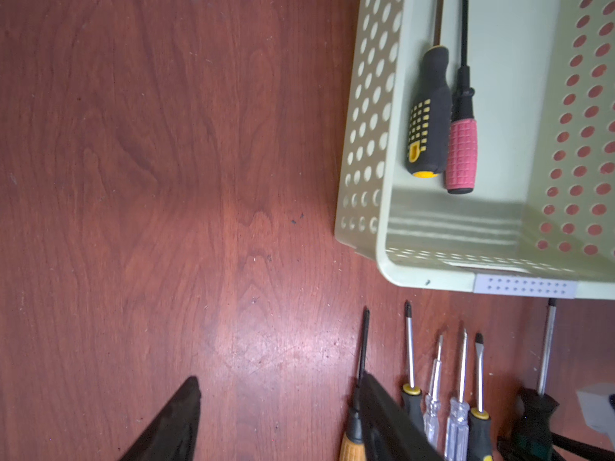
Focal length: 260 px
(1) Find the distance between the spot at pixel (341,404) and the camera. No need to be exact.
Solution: 24 centimeters.
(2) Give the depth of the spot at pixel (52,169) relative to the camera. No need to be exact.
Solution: 16 centimeters.
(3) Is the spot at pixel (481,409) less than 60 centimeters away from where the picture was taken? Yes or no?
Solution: Yes.
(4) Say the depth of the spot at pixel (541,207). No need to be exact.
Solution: 26 centimeters.
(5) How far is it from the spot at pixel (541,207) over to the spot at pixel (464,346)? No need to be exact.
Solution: 14 centimeters.
